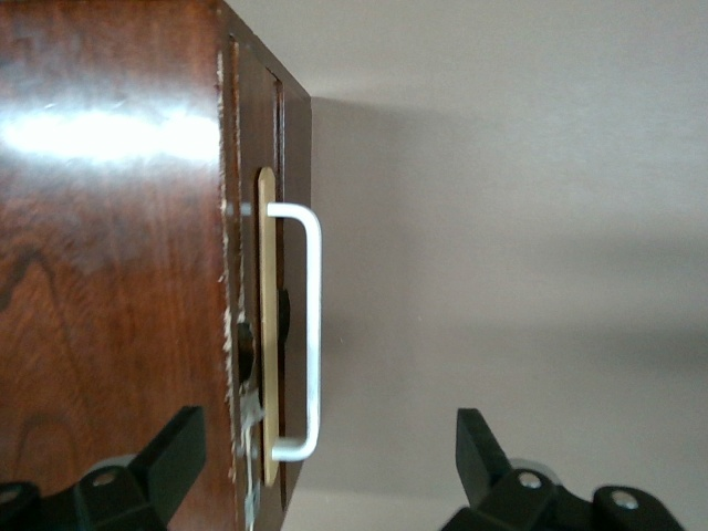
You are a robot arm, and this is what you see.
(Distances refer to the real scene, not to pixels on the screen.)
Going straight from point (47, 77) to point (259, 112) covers ten centimetres.
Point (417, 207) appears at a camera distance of forty centimetres.
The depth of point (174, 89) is nineteen centimetres.
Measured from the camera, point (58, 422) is twenty-three centimetres away.
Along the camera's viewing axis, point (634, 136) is thirty-seven centimetres out.
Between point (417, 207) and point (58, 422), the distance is thirty-one centimetres.
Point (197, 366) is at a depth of twenty-one centimetres.
